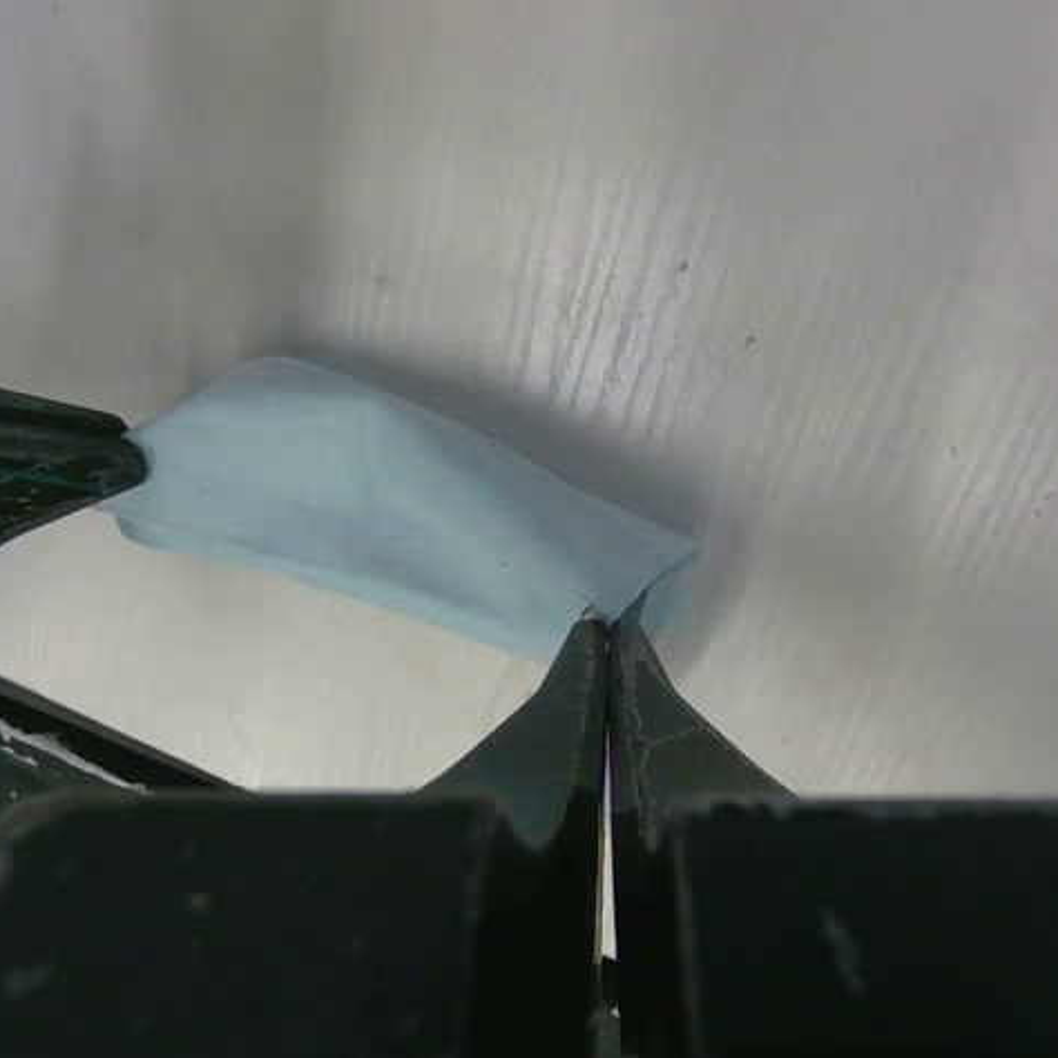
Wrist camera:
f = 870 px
The actual length of the light blue cloth is close to 11.6cm.
The estimated depth of the light blue cloth from the camera is 18.6cm.
